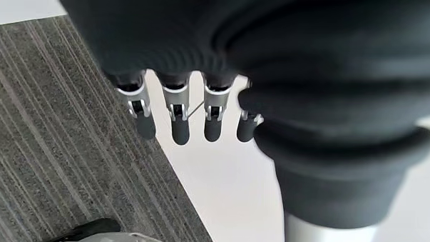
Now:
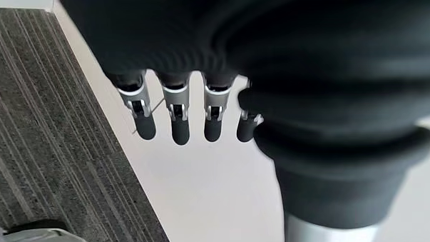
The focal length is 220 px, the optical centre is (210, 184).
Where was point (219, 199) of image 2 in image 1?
[261, 201]
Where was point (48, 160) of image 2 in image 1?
[98, 164]
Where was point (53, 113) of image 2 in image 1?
[98, 118]
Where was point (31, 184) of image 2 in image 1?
[86, 188]
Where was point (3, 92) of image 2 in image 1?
[53, 103]
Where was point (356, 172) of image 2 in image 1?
on the gripper
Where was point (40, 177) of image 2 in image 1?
[93, 180]
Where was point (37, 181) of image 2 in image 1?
[91, 185]
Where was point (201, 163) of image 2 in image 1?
[242, 166]
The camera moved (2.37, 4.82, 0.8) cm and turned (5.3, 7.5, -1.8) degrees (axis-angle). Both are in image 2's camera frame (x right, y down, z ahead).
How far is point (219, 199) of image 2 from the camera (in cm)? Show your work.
Match in image 1: (261, 201)
Lens distortion: small
Without the rotation = (261, 201) rotated by (-5.3, -7.5, 1.8) degrees = (231, 222)
Disparity in y = 222 - 199 = 23 px
Pixels from centre = 222 - 184 = 38 px
Depth = (focal length × move down - pixels from centre × move ahead) / disparity = (220 × 4.82 - 38 × 0.8) / 23 = (1060.4 - 30.4) / 23 = 1030 / 23 = 44.8 cm
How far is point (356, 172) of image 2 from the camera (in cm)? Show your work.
Match in image 1: it moves with the camera, so can't triangulate
Estimated depth ≈ 4.3 cm
